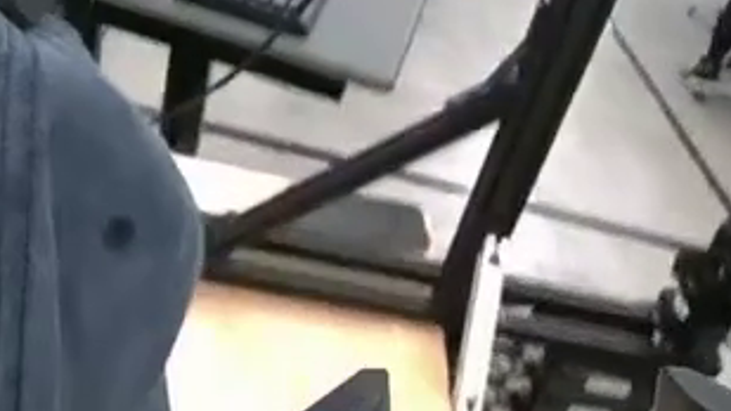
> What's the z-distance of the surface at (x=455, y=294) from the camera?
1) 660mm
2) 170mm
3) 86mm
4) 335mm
1
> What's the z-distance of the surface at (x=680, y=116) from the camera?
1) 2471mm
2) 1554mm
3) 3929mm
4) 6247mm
3
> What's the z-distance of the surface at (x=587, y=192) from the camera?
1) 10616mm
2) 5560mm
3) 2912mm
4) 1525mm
3
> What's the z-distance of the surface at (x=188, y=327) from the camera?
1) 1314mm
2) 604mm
2
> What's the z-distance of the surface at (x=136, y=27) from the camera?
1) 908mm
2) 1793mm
1
